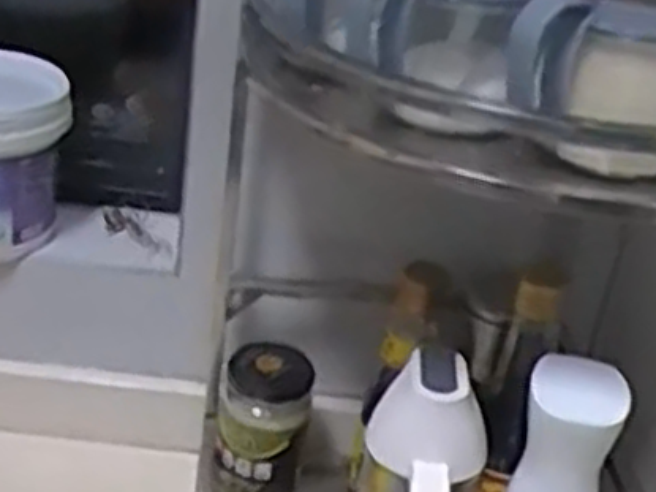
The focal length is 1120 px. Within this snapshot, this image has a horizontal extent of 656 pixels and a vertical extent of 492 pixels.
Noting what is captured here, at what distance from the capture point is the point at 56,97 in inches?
30.33

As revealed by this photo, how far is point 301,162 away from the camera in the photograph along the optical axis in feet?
2.420

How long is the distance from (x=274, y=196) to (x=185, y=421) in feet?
0.668

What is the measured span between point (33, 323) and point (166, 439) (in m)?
0.134

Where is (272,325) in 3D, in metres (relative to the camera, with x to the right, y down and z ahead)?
(-0.040, 0.057, 0.804)

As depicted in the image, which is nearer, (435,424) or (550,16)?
(550,16)

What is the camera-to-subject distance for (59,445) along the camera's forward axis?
0.857m

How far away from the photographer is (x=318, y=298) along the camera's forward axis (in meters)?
0.794

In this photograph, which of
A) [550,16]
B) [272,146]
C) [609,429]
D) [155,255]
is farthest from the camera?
[155,255]

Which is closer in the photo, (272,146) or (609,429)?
(609,429)

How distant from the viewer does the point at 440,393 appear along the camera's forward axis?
1.982 ft

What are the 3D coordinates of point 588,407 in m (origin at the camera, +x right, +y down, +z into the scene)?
(0.133, 0.082, 0.585)

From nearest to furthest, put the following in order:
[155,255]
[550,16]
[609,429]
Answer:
[550,16] → [609,429] → [155,255]

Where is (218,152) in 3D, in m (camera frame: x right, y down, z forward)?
(-0.074, -0.064, 0.762)

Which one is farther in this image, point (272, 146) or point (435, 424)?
point (272, 146)

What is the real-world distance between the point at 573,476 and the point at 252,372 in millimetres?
243

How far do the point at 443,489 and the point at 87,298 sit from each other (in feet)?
1.119

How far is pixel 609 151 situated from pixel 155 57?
22.65 inches

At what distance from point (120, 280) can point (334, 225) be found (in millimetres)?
180

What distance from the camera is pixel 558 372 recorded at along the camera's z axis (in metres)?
0.598

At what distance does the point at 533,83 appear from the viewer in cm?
52.8

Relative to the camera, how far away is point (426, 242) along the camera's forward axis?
0.748 meters

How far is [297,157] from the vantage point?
0.733m
